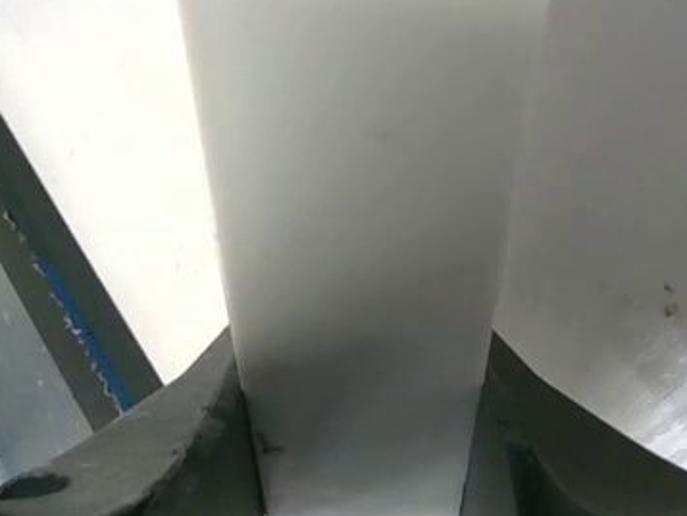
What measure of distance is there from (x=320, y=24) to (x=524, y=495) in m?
0.045

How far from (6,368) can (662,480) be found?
0.567 metres

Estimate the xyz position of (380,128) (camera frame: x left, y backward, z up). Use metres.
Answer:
(-0.003, -0.076, 0.012)

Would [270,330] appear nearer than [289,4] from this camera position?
No

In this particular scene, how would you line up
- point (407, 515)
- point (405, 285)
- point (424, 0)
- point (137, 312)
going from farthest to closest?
1. point (137, 312)
2. point (407, 515)
3. point (405, 285)
4. point (424, 0)

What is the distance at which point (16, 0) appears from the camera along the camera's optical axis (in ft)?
1.049

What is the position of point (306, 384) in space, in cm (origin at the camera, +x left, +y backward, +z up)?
(0.4, -10.4, -1.6)

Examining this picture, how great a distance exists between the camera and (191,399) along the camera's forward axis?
0.326 feet

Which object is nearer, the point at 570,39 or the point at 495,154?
the point at 495,154

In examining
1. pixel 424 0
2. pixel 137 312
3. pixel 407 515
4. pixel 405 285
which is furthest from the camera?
pixel 137 312

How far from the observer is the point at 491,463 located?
0.304 ft

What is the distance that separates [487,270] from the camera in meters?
0.088

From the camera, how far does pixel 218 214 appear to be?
85 mm

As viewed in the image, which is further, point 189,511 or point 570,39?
point 570,39

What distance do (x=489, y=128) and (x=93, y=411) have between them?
39.0 cm

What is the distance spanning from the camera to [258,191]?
0.082m

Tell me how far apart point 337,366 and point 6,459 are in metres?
0.675

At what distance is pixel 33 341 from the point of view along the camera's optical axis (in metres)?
0.482

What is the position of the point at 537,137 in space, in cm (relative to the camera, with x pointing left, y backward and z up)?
(-3.4, -14.2, 2.1)

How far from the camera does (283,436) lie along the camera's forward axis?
112 mm

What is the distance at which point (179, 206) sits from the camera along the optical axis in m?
0.264

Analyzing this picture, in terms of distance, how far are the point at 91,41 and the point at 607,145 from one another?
20.1cm

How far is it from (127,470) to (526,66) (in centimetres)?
5.1
